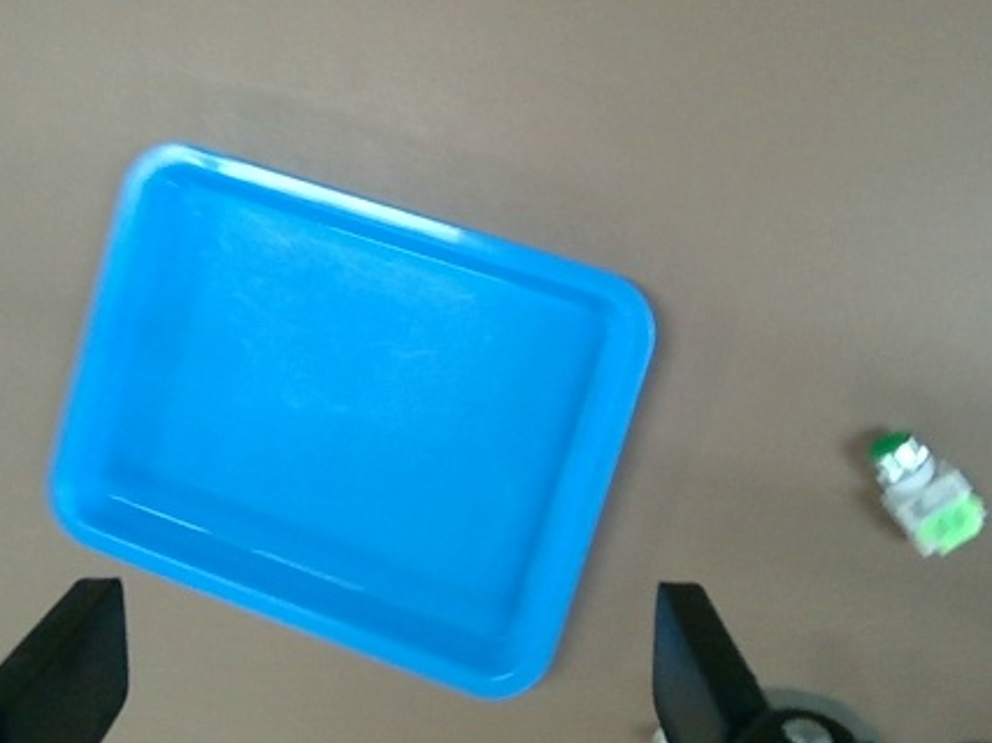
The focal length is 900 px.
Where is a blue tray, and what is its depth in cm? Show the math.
Location: (349, 416)
Edge pixels: (88, 339), (604, 503)
Apparent span = √((604 - 88)² + (503 - 339)²) = 541 px
True span ≈ 32.9 cm
Depth = focal length · true span / apparent span = 900 · 32.9 / 541 = 54.7 cm
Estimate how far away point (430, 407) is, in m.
0.556
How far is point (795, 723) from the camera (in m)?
0.107
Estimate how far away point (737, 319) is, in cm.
52.4
